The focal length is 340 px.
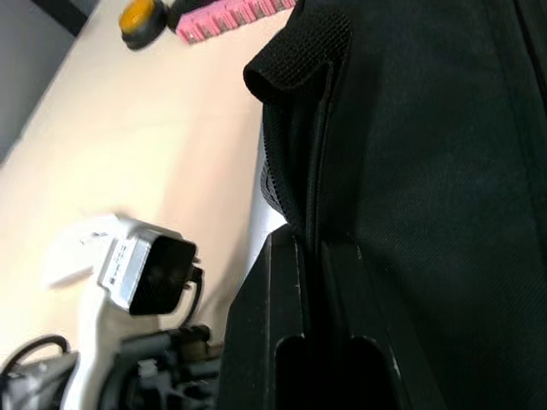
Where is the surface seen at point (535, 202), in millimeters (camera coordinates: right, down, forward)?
(75, -1, 95)

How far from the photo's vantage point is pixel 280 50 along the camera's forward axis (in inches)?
3.20

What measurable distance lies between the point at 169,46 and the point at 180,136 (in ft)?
0.60

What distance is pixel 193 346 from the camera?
0.15m

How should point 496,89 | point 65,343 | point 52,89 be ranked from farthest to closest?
point 52,89, point 65,343, point 496,89

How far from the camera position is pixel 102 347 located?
0.14 m

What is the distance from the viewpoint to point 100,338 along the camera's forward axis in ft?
0.47

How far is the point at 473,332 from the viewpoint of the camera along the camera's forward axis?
0.08 meters

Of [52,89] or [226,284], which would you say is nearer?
[226,284]

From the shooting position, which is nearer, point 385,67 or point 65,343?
point 385,67

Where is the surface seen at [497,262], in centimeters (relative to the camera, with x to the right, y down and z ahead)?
(6.1, 1.5, 9.0)

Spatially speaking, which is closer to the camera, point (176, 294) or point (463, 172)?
point (463, 172)

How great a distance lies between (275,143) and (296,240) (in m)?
0.03

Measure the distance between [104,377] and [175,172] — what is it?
0.20 meters

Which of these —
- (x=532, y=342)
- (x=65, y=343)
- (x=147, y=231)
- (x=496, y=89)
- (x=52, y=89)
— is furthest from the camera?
(x=52, y=89)

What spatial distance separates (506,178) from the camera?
3.90 inches

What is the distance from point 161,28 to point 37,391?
467mm

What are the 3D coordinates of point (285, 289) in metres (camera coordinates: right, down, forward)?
(0.002, 0.016, 0.065)

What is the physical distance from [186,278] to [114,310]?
3.7 centimetres

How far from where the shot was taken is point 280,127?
89mm

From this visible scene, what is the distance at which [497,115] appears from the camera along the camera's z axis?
0.11 metres

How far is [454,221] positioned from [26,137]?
0.67 m

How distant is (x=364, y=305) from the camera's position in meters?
0.06
